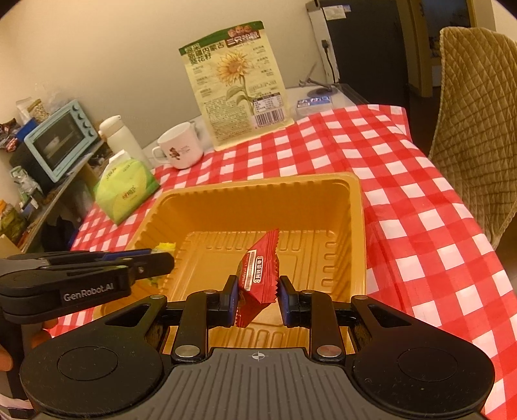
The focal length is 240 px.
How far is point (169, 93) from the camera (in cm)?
105.4
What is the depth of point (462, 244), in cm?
20.2
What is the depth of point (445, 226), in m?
0.225
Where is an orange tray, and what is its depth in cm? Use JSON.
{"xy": [212, 223], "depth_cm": 33.6}
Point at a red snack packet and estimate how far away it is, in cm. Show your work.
Pixel: (257, 271)
Edges: (238, 278), (278, 278)
Apparent span = 278 − 238 = 40 px
Physical span ≈ 2.1 cm
Distance from the camera = focal length × physical span ÷ apparent span = 240 × 2.1 ÷ 40 = 12.6 cm
